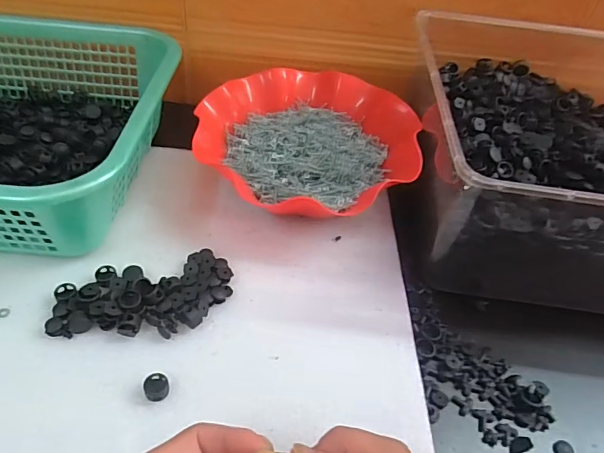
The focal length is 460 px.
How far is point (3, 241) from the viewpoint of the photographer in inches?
14.25

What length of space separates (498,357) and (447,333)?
0.042 m

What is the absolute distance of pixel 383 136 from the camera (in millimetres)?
507

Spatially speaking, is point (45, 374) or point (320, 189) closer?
point (45, 374)

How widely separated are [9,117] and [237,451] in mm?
439

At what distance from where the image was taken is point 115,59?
0.519 m

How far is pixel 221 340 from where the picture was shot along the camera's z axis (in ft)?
1.162

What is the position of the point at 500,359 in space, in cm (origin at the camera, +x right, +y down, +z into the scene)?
(15.9, 10.8, 38.1)

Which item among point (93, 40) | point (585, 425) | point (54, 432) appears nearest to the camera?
point (54, 432)

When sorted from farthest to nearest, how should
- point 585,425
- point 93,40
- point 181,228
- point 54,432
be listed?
point 93,40 > point 181,228 > point 585,425 > point 54,432

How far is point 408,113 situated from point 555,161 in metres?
0.156

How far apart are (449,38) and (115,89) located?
0.439 metres

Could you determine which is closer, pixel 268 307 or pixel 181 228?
pixel 268 307

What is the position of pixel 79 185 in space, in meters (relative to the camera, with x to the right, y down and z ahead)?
(-0.157, -0.029, 0.310)

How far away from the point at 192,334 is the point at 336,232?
0.573 ft

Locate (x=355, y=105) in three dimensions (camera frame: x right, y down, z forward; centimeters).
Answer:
(6.1, -14.0, 53.1)

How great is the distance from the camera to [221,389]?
32.7cm

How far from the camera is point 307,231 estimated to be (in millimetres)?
447

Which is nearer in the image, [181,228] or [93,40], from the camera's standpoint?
[181,228]

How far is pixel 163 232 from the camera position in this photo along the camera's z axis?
1.390 feet

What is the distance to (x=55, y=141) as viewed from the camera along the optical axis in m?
0.455

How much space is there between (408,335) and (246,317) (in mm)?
133

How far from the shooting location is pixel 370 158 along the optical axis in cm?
47.2
